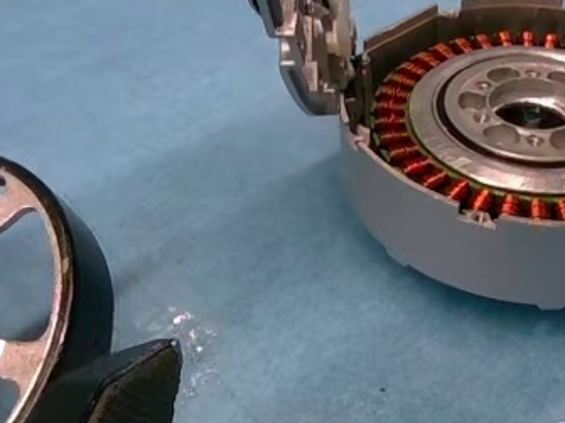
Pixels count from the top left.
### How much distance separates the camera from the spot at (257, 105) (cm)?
Roughly 21.9 centimetres.

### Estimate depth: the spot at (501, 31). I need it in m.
Somewhere near 0.191 metres.

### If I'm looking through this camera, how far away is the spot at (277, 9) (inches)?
It's roughly 4.3 inches from the lens.

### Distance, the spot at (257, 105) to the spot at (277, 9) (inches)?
Around 4.3 inches.

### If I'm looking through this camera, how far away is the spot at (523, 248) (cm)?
About 13.0 centimetres.

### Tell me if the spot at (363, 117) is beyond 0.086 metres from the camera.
yes

